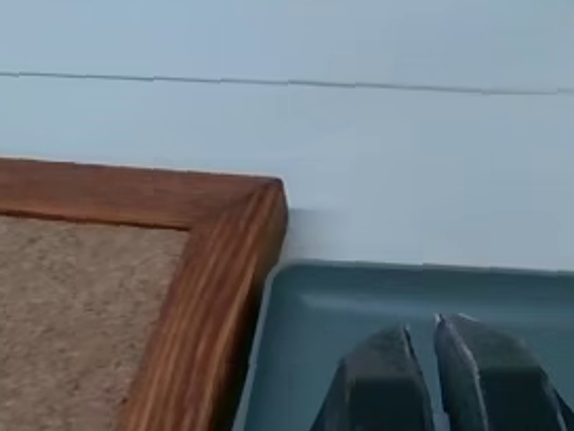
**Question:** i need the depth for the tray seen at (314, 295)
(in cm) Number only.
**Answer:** 19.3

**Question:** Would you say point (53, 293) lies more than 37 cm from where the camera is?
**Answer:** no

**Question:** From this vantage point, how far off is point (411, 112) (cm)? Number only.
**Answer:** 24.7

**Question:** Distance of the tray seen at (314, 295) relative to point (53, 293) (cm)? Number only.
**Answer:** 5.9

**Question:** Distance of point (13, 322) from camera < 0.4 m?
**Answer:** yes

